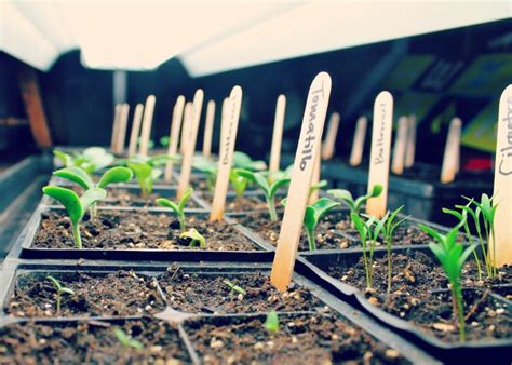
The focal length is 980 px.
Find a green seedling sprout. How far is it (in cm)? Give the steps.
Location: (452, 266)
Opposite edges: (445, 235), (465, 340)
Size in the image = √((465 − 445)² + (340 − 235)²) = 107 px
Real size ≈ 4.1 cm
Depth = focal length × real size / size in the image = 980 × 4.1 / 107 = 37.6 cm
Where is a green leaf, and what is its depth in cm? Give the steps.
Location: (76, 176)
Opposite edges: (57, 170), (93, 183)
Size in the image = √((93 − 57)² + (183 − 170)²) = 38 px
Real size ≈ 2.1 cm
Depth = focal length × real size / size in the image = 980 × 2.1 / 38 = 54.2 cm
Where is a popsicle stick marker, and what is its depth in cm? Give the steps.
Location: (300, 180)
Opposite edges: (279, 288), (324, 72)
Size in the image = √((324 − 279)² + (288 − 72)²) = 221 px
Real size ≈ 9.9 cm
Depth = focal length × real size / size in the image = 980 × 9.9 / 221 = 43.9 cm
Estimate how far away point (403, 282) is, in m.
0.458
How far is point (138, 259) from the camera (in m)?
0.473
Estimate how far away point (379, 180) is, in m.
0.569
